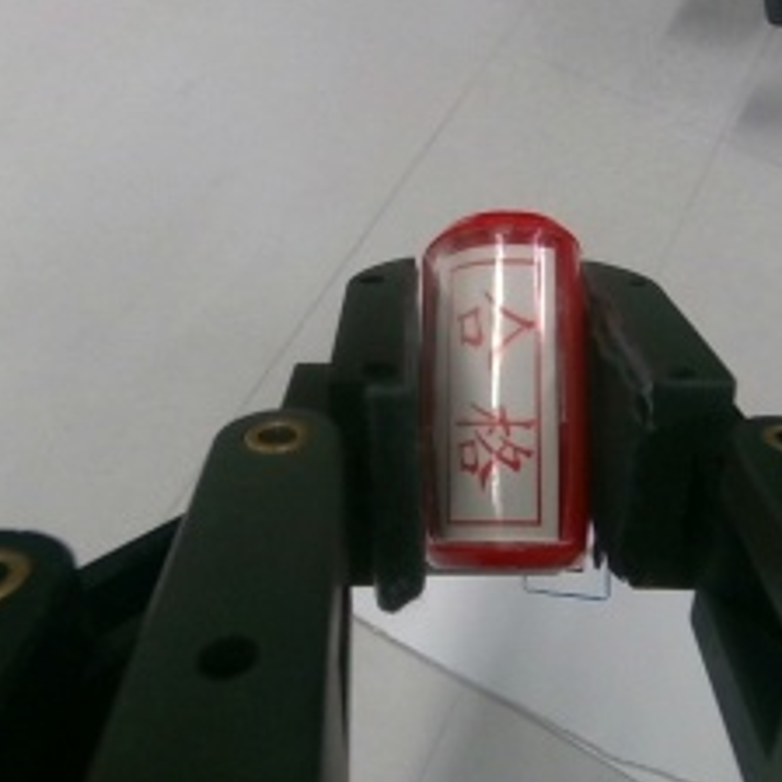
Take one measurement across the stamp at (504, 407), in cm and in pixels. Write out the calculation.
Physical size ≈ 4.7 cm
Endpoints: (504, 214), (504, 570)
Size in pixels = 570 - 214 = 356 px
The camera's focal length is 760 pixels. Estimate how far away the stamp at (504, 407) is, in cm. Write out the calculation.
Distance = focal length * physical size / size in pixels = 760 * 4.7 / 356 = 10.0 cm
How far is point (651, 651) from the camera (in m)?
0.203
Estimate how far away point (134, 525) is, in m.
0.207
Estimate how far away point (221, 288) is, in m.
0.239
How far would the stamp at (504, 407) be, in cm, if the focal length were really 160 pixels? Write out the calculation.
Distance = focal length * physical size / size in pixels = 160 * 4.7 / 356 = 2.1 cm
